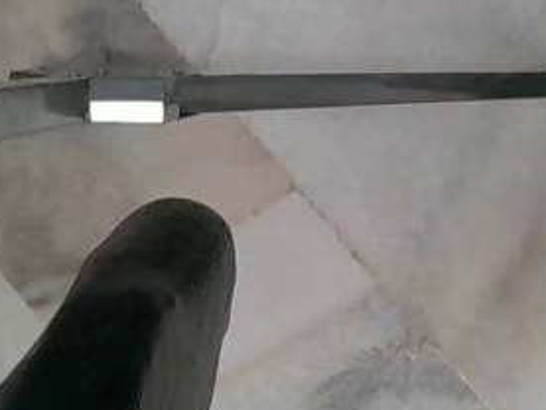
(1) I need to know which is nearer the camera, the thin metal bar at x=343, y=89 or point x=180, y=52.
Solution: the thin metal bar at x=343, y=89
(2) Distance between the thin metal bar at x=343, y=89 and point x=318, y=68 please
Give it in inches. A rough figure will do.
Solution: 8 in
(3) From the viewpoint of this shot, is point x=462, y=188 under 40 in away?
Solution: yes
(4) please estimate depth for point x=245, y=26
Give it in inches. A rough figure will do.
Solution: 26 in
(5) At what distance from the camera does point x=397, y=18 appear (inches)? A rough figure will do.
Solution: 24 in
